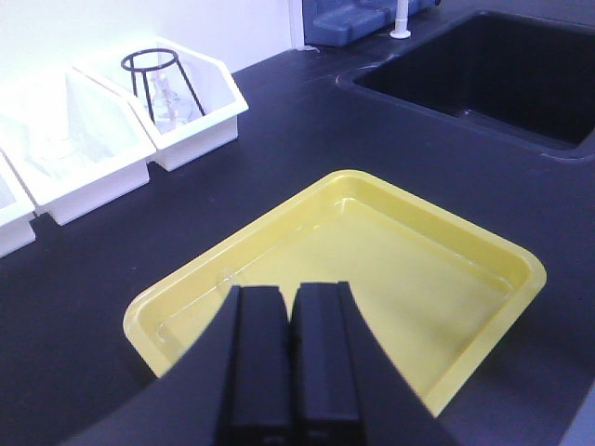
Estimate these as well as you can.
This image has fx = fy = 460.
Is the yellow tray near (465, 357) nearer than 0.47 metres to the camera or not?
yes

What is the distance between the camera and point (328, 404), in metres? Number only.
0.077

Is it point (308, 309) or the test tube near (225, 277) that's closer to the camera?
point (308, 309)

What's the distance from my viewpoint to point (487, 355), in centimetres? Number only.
39.6

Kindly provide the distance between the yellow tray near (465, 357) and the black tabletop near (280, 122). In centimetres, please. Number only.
49.0

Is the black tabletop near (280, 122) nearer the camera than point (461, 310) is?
no

